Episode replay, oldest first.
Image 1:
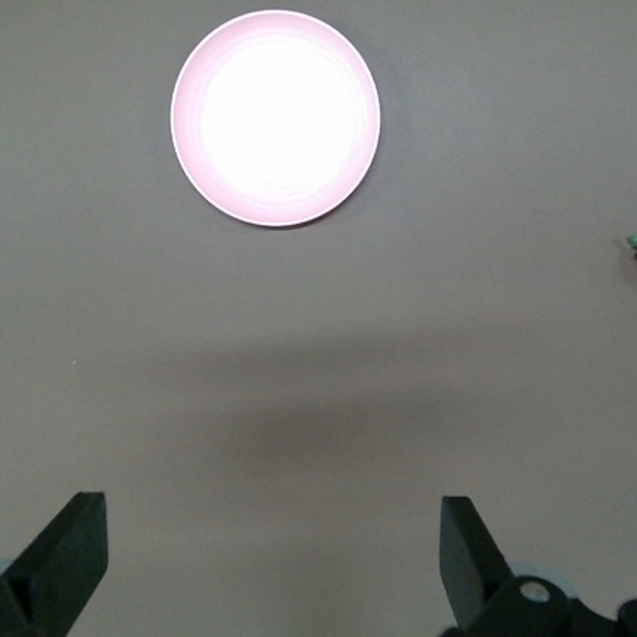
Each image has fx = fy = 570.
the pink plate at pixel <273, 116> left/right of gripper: Left.
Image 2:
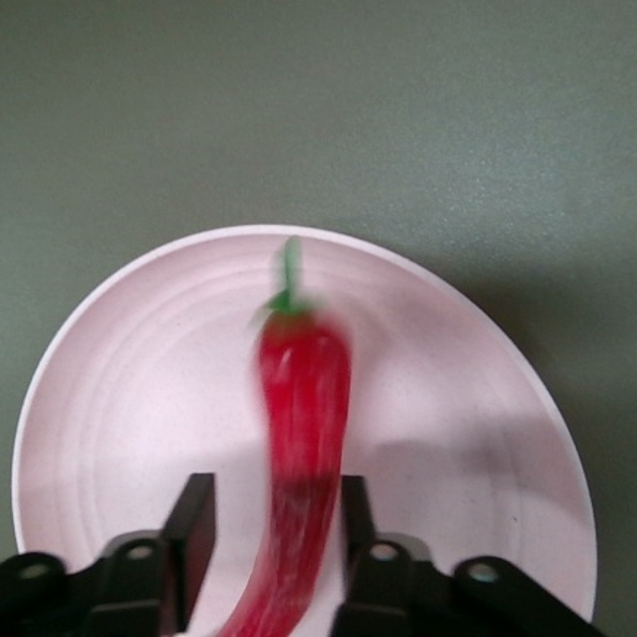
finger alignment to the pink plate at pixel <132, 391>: 0.055 meters to the left; 0.023 meters up.
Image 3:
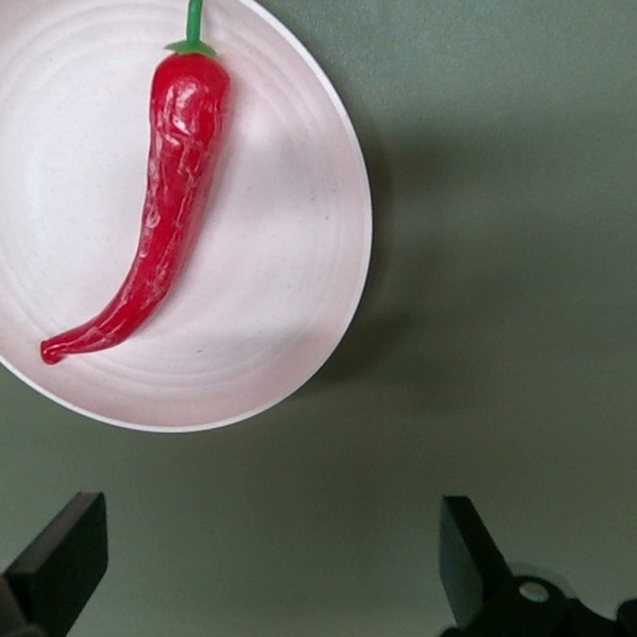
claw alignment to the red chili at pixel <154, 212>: 0.053 meters to the left; 0.089 meters up.
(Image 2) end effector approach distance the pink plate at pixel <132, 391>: 0.043 meters.
